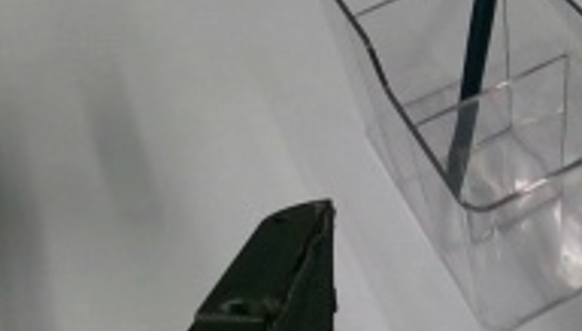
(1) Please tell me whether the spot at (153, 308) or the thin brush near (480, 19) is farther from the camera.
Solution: The spot at (153, 308) is more distant.
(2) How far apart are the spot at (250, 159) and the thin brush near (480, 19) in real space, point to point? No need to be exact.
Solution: Best guess: 15 cm.
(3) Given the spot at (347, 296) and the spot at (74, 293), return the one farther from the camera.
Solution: The spot at (74, 293), it's more distant.
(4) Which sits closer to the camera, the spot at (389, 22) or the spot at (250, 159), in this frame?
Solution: The spot at (389, 22), by the look of it.
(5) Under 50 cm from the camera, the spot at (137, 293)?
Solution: Yes
